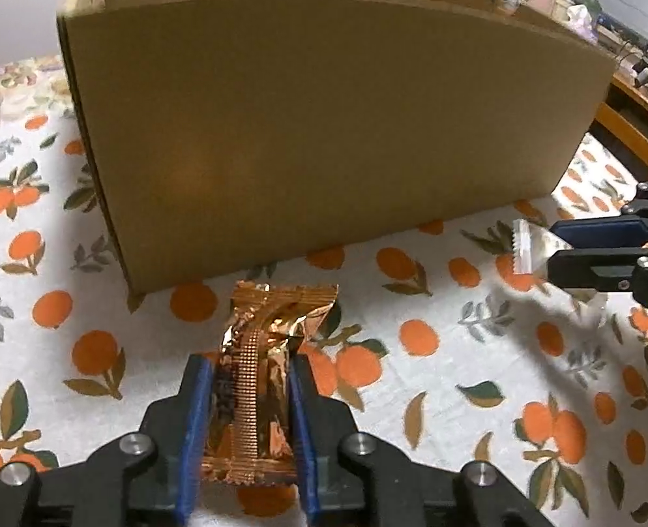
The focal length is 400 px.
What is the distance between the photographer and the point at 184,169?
0.123m

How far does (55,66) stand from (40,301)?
1.129 m

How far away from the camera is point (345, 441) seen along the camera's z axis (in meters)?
0.081

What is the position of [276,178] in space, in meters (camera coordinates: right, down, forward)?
(-0.017, -0.031, 0.144)

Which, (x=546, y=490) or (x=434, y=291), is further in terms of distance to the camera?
(x=434, y=291)

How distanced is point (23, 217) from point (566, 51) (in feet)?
0.996

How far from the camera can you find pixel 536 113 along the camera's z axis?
18.4cm

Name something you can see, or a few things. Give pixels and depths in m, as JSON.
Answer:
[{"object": "crinkled copper-gold foil snack packet", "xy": [265, 353], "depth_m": 0.114}, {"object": "tall brown cardboard box", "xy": [321, 124], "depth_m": 0.133}]

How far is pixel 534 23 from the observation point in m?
0.233

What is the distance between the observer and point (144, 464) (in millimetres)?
66

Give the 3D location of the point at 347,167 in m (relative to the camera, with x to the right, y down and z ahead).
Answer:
(0.010, -0.038, 0.156)

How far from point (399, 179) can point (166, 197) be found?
4.03 inches

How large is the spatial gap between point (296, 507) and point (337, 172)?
0.408ft

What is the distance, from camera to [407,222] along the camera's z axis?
0.210 metres

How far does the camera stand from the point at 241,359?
11.1cm

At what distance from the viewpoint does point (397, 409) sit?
0.149 meters

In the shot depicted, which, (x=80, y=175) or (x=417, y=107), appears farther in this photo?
(x=80, y=175)

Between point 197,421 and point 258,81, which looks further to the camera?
point 258,81
